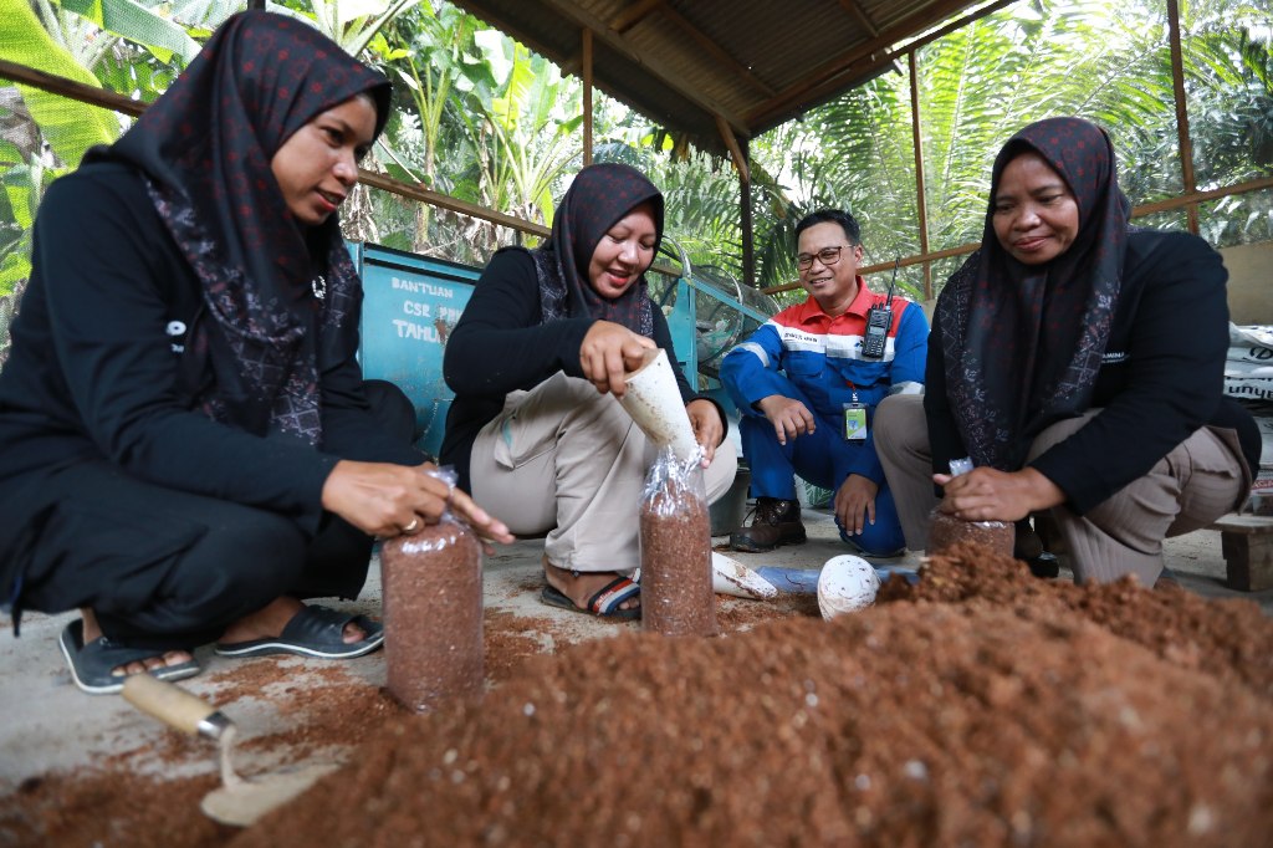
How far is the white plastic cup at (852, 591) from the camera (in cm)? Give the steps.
Edge pixels: (848, 554), (848, 613)
Real size: about 13.8 cm
Size in pixels = 613 - 554 = 59 px
Focal length: about 660 px
Depth = focal length * real size / size in pixels = 660 * 13.8 / 59 = 154.4 cm
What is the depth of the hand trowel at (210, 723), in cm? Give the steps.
Edge pixels: (122, 685), (317, 781)
Real size: about 26.7 cm
Size in pixels = sqrt((317 - 122)^2 + (781 - 685)^2) = 217 px
Depth = focal length * real size / size in pixels = 660 * 26.7 / 217 = 81.2 cm
